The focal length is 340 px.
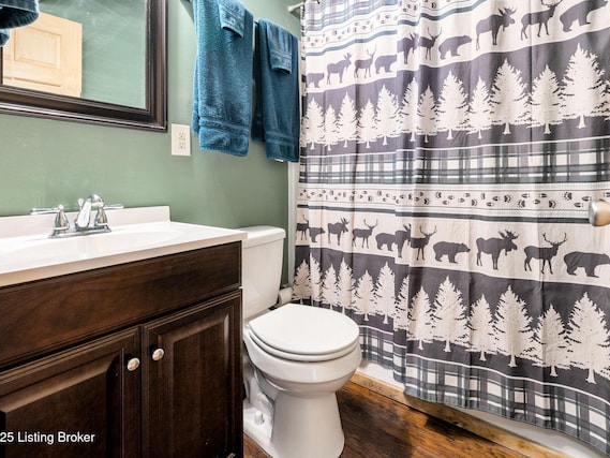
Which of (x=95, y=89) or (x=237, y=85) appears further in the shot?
(x=237, y=85)

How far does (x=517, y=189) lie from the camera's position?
3.83 ft

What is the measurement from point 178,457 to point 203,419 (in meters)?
0.10

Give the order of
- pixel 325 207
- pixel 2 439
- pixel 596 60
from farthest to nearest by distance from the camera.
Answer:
pixel 325 207 > pixel 596 60 > pixel 2 439

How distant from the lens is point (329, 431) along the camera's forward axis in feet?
4.06

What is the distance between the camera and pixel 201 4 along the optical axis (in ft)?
4.29

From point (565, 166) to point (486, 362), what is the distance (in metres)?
0.75

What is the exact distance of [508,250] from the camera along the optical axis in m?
1.19

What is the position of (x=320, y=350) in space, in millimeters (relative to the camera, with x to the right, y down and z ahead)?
(51, 399, 1111)

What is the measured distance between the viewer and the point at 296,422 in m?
1.22

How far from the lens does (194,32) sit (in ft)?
4.68

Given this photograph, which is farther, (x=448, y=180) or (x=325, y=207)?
(x=325, y=207)

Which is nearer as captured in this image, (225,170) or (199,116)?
(199,116)

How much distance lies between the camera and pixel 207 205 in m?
1.53

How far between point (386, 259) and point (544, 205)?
2.12 feet

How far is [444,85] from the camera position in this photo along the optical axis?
1.31m

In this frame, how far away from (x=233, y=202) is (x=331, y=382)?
924mm

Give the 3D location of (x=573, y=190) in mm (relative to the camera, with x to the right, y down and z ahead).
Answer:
(880, -126, 1075)

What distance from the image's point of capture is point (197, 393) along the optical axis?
0.97m

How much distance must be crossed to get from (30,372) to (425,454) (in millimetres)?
1267

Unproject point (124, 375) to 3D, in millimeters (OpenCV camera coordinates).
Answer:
(-420, 344, 807)

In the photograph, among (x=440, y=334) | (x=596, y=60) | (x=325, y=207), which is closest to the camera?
(x=596, y=60)

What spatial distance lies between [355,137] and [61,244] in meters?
1.22
